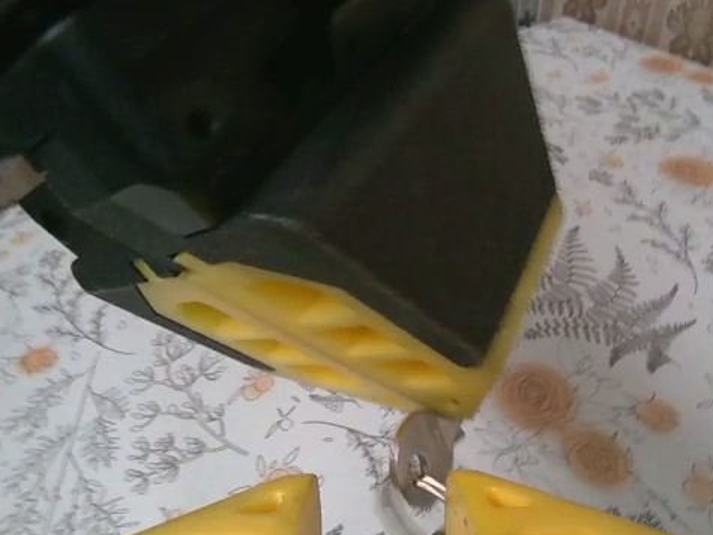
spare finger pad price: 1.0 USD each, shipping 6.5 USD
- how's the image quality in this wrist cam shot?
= a bit soft and grainy
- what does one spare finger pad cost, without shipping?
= 1.0 USD
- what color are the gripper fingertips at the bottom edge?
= The gripper fingertips are yellow.
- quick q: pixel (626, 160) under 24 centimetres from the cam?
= No.
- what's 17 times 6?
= 102
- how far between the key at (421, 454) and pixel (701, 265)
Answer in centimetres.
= 31.5
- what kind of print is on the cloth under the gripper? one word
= floral
